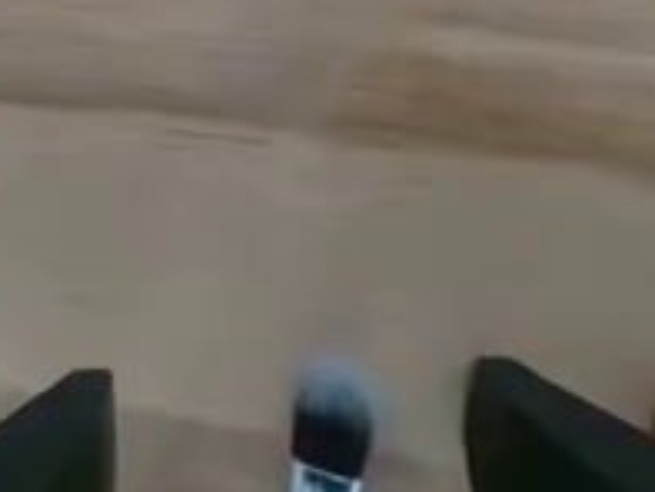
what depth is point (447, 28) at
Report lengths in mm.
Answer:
~97 millimeters.
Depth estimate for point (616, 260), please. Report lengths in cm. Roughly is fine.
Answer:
~10 centimeters.
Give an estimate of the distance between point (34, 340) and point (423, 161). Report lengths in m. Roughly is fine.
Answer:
~0.04 meters.
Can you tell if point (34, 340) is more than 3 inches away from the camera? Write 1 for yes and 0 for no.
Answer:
1
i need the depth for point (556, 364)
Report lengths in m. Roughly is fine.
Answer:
~0.10 meters.
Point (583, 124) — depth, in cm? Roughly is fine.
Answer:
~10 centimeters.
